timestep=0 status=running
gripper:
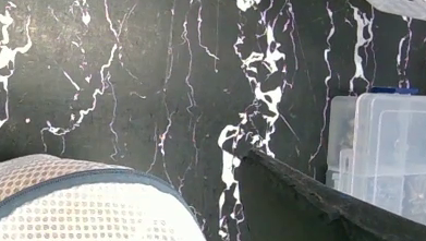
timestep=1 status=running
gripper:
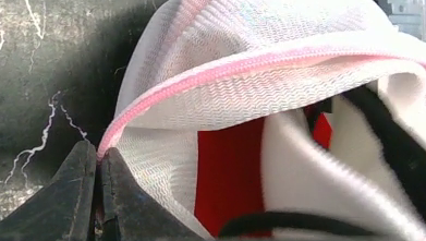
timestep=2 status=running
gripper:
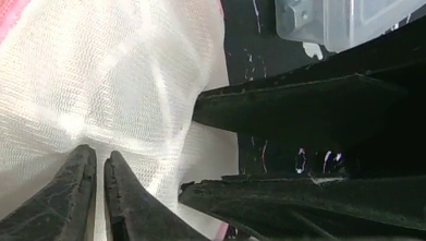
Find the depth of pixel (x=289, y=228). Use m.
0.179
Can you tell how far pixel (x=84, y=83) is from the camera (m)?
0.135
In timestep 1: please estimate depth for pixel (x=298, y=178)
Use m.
0.155
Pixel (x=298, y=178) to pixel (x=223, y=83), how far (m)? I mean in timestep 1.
0.041
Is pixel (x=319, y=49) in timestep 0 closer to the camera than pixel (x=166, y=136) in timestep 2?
No
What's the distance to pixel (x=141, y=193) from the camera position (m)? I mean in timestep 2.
0.102
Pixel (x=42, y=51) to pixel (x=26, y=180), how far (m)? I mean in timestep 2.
0.036
